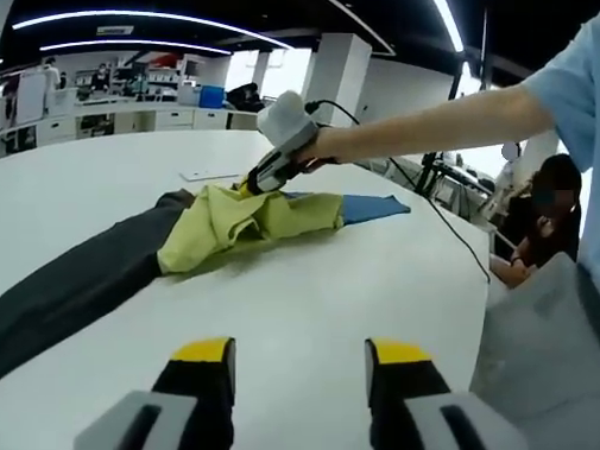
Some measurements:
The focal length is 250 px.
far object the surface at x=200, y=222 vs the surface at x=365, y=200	The surface at x=365, y=200.
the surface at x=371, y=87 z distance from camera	4.757 m.
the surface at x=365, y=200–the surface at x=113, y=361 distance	0.593 m.
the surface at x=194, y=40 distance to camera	4.984 m.
